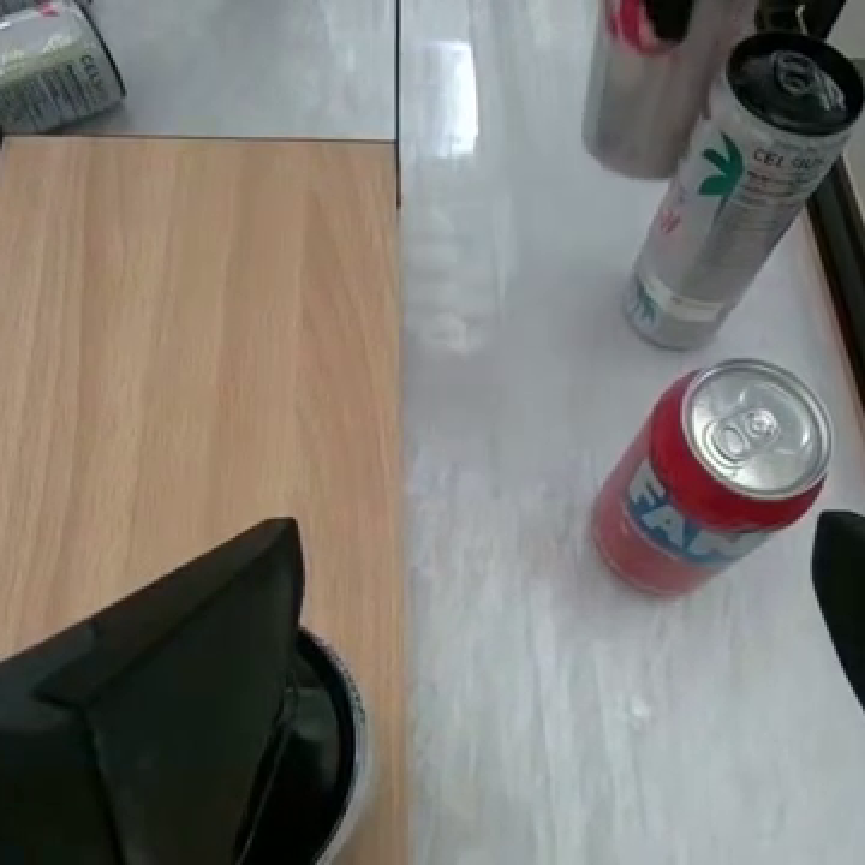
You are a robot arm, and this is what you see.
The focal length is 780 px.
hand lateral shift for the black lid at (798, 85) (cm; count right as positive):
10.8
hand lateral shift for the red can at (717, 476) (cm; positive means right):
6.6
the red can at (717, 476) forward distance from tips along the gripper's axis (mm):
145
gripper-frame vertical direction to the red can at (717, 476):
down
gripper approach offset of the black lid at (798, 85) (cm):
23.1
